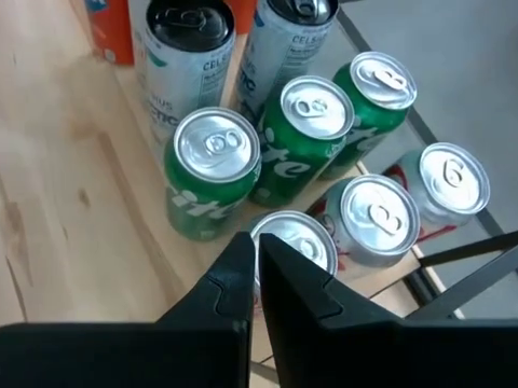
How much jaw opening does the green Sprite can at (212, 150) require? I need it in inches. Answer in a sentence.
The width across the green Sprite can at (212, 150) works out to 2.3 in.

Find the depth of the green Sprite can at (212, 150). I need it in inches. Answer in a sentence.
The green Sprite can at (212, 150) is at a depth of 8.5 in.

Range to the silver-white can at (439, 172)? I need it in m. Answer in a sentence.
In camera coordinates, the silver-white can at (439, 172) has a depth of 0.239 m.

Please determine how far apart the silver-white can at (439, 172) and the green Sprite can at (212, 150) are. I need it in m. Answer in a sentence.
The segment joining the silver-white can at (439, 172) and the green Sprite can at (212, 150) has a length of 0.157 m.

